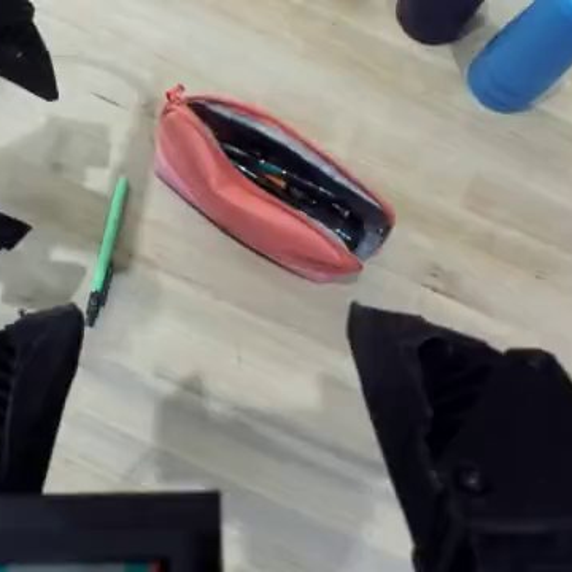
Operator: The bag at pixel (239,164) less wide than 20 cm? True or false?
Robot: True
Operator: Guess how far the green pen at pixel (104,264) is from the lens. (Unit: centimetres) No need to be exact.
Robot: 54
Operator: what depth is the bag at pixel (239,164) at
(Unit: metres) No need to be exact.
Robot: 0.50
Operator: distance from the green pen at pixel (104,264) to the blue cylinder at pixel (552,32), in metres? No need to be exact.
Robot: 0.44
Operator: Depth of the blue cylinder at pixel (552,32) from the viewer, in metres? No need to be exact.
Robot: 0.49
